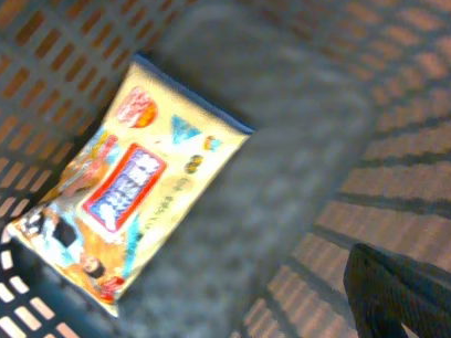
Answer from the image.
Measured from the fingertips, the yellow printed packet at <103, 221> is 249 millimeters away.
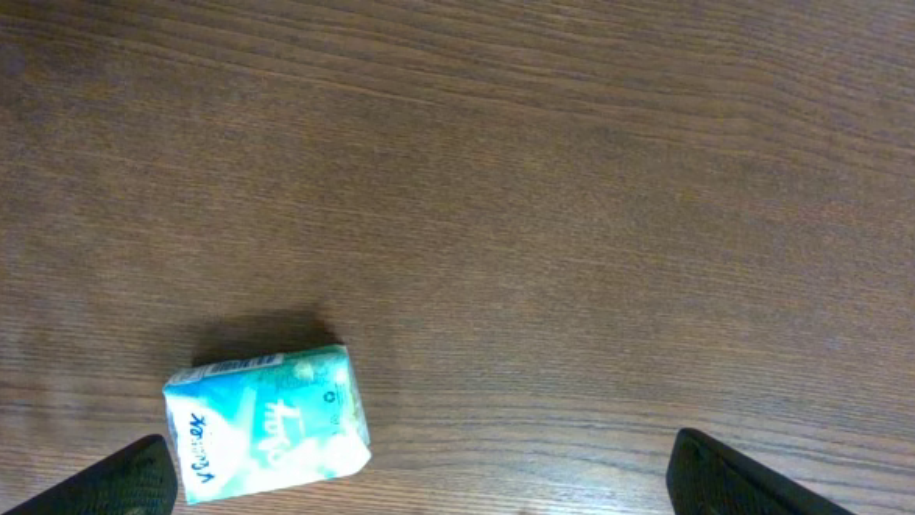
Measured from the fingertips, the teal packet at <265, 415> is 125 millimeters away.
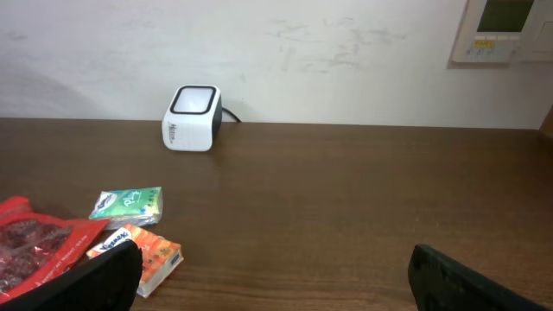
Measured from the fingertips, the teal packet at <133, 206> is 292 millimeters away.
